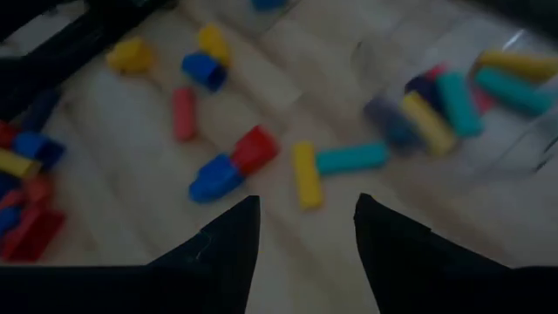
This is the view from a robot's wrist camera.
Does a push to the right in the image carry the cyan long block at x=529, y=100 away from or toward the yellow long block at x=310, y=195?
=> Away from.
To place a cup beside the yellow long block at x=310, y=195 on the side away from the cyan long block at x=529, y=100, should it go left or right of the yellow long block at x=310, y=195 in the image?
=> Left.
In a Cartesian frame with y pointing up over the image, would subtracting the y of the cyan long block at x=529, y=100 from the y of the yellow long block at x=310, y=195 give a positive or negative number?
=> Negative.
